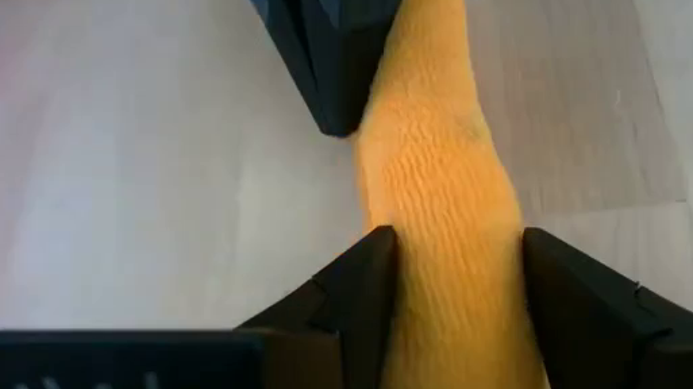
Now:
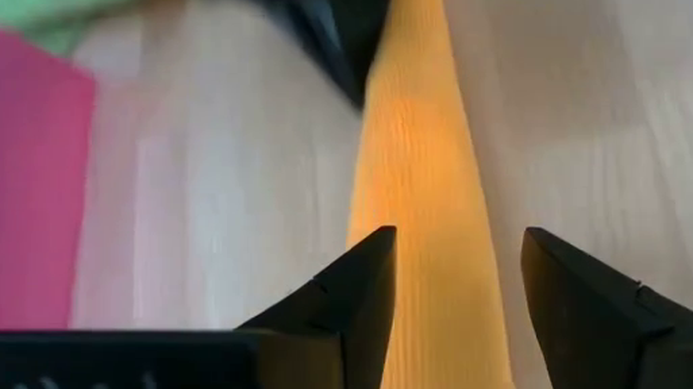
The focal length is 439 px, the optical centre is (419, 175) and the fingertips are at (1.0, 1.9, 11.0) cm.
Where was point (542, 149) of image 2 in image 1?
[556, 212]
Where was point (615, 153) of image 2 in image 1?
[645, 227]
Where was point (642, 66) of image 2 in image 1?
[682, 136]
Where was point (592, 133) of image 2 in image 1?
[617, 202]
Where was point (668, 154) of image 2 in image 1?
out of view
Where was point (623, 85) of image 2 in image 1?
[659, 155]
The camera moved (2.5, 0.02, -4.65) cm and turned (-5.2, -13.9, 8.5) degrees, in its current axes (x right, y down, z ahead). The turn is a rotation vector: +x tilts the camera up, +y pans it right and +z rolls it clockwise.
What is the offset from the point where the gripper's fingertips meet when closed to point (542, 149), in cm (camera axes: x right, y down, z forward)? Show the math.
Match in image 1: (556, 212)
Lens distortion: small
Corrected for the turn = (556, 212) rotated by (5.2, 13.9, -8.5) degrees = (686, 142)
Parallax in x = 686 - 542 = 144 px
Pixels from centre = 686 - 419 = 267 px
Depth = (focal length * move right - pixels from centre * move ahead) / parallax = (439 * 2.5 - 267 * (-4.65)) / 144 = (1097.5 - (-1241.55)) / 144 = 2339.05 / 144 = 16.2 cm
Right of the camera = (x - centre x) * depth / focal length = (542 - 419) * 16.2 / 439 = 4.5 cm
Down from the camera = (y - centre y) * depth / focal length = (149 - 175) * 16.2 / 439 = -1.0 cm
From the fingertips = (right, down, depth) - fingertips = (4.5, -1.0, 16.2) - (1.0, 1.9, 11.0) = (3.5, -2.9, 5.2) cm
Between the fingers? no
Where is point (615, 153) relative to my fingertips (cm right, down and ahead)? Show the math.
Match in image 1: (645, 227)
Lens distortion: small
Corrected for the turn = (645, 227) rotated by (5.2, 13.9, -8.5) degrees = (804, 144)
Parallax in x = 804 - 615 = 189 px
Pixels from centre = 804 - 419 = 385 px
Depth = (focal length * move right - pixels from centre * move ahead) / parallax = (439 * 2.5 - 385 * (-4.65)) / 189 = (1097.5 - (-1790.25)) / 189 = 2887.75 / 189 = 15.3 cm
Right of the camera = (x - centre x) * depth / focal length = (615 - 419) * 15.3 / 439 = 6.8 cm
Down from the camera = (y - centre y) * depth / focal length = (153 - 175) * 15.3 / 439 = -0.8 cm
From the fingertips = (right, down, depth) - fingertips = (6.8, -0.8, 15.3) - (1.0, 1.9, 11.0) = (5.8, -2.7, 4.3) cm
Between the fingers? no
